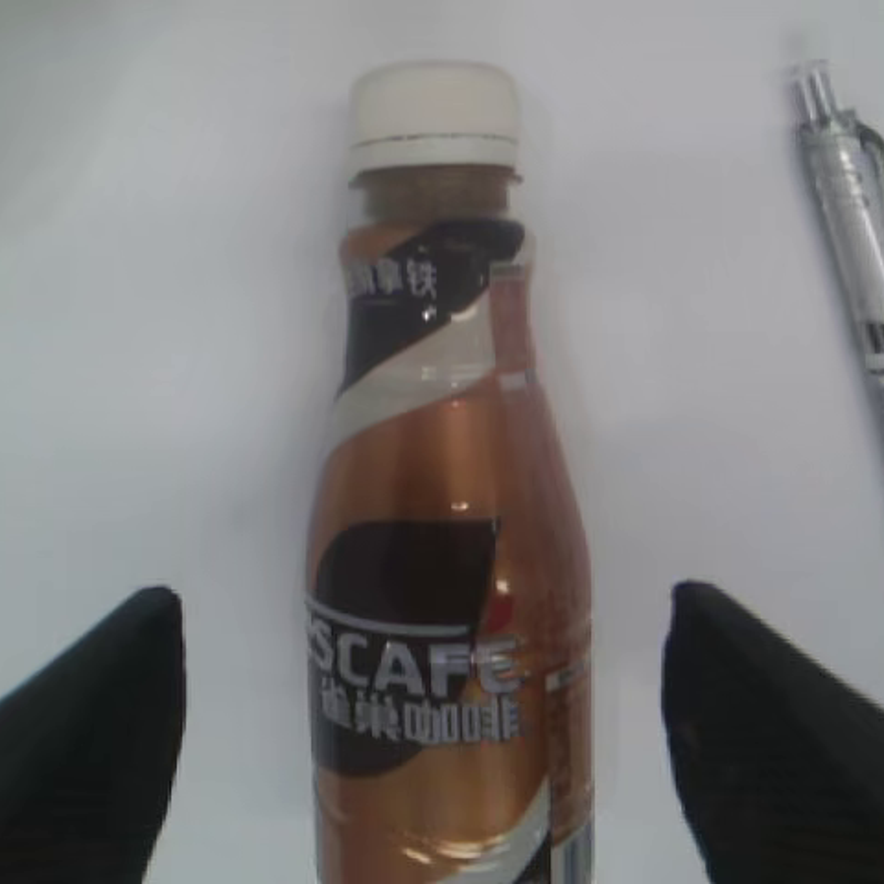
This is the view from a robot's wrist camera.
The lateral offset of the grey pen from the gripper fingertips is 3 inches to the right.
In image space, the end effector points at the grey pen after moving up.
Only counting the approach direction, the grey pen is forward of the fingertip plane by 4 inches.
